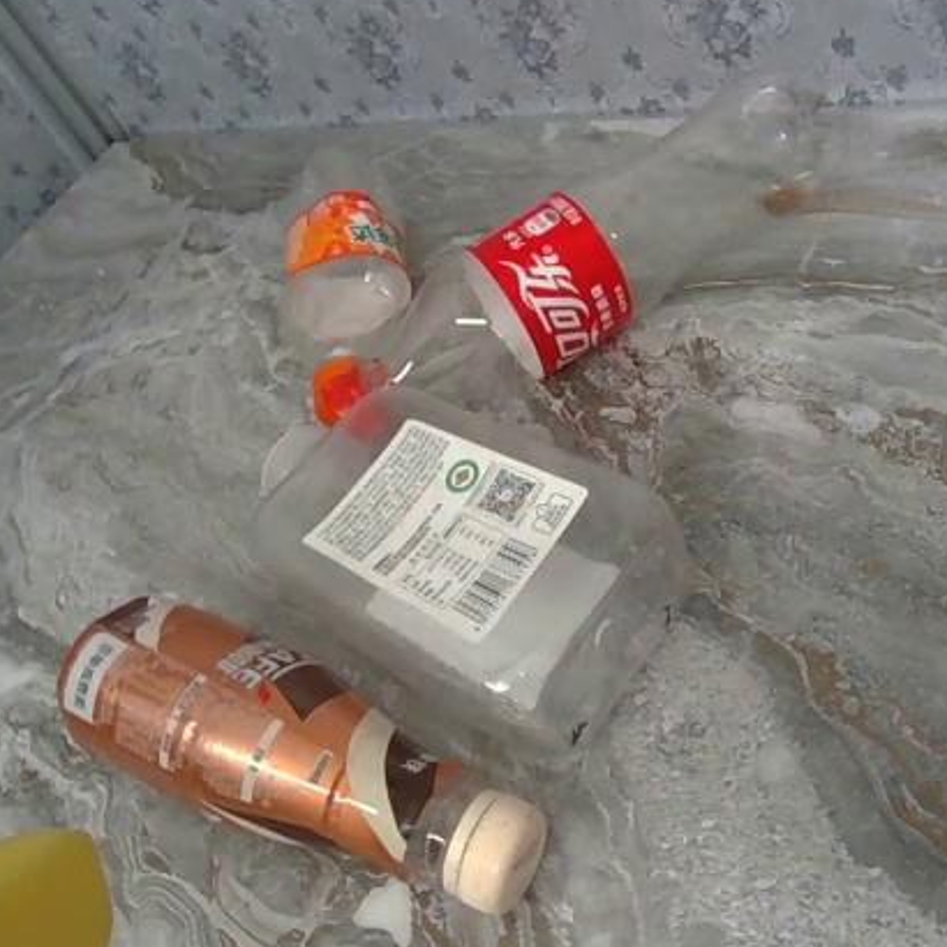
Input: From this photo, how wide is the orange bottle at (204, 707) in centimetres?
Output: ~4.9cm
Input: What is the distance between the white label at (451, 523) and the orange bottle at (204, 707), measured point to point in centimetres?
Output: ~9.5cm
